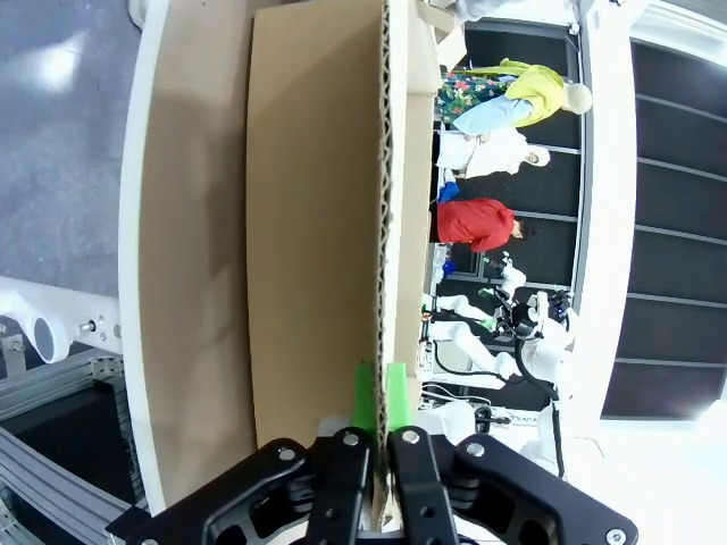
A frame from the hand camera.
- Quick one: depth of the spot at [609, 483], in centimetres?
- Depth: 370.8 cm.
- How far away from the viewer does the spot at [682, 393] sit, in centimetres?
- 430.5 cm.
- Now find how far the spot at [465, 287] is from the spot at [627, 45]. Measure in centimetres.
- I get 374.7 cm.
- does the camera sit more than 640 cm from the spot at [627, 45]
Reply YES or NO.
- NO
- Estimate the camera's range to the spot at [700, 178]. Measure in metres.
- Its depth is about 3.842 m.
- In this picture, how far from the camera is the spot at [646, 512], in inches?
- Its depth is about 124.3 in.
